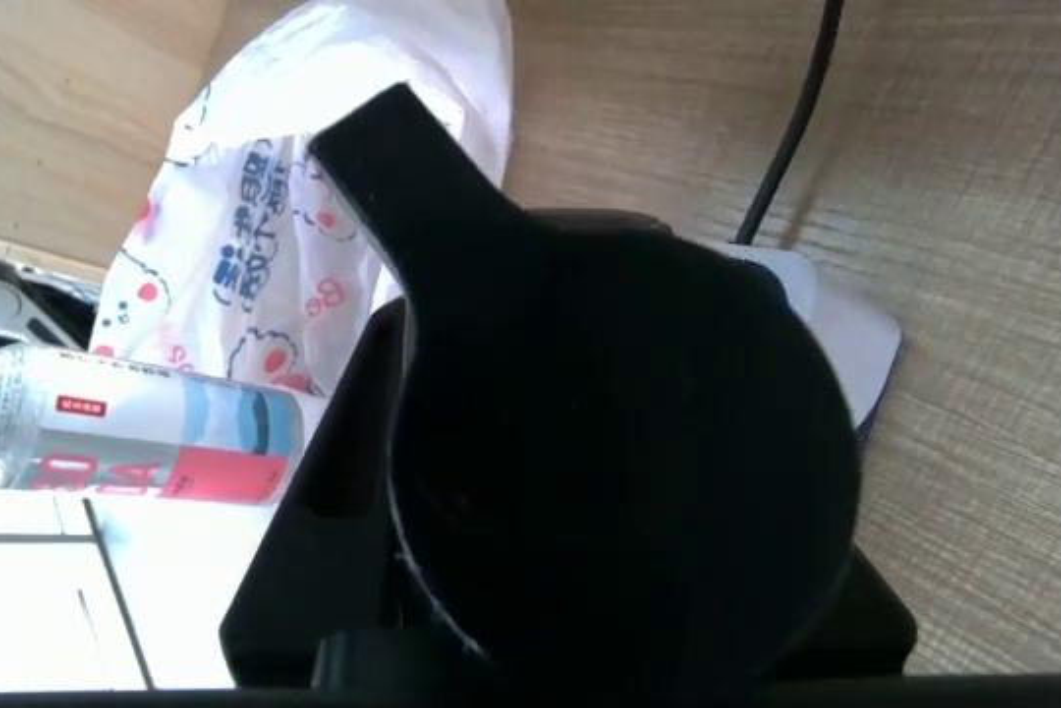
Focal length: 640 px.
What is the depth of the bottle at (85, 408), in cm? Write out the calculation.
True size ≈ 5.2 cm
Edges: (73, 491), (94, 357)
Size in pixels = sqrt((94 - 73)^2 + (491 - 357)^2) = 136 px
Depth = focal length * true size / size in pixels = 640 * 5.2 / 136 = 24.5 cm
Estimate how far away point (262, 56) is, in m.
0.306
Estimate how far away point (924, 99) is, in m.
0.187
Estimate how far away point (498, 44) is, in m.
0.267
